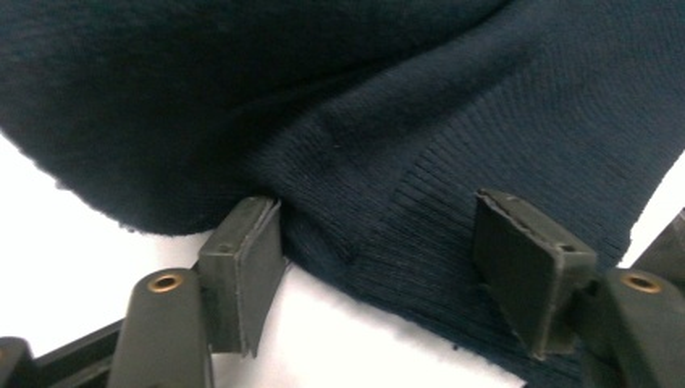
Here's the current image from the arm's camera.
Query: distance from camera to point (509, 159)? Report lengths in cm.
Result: 12.3 centimetres
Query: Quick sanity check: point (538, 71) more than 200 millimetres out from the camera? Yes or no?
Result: No
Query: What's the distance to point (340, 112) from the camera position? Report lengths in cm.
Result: 9.2 centimetres
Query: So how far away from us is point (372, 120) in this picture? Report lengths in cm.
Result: 9.7 centimetres
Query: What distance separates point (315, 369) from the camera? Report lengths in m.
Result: 0.115 metres
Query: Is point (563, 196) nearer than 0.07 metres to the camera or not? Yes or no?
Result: No
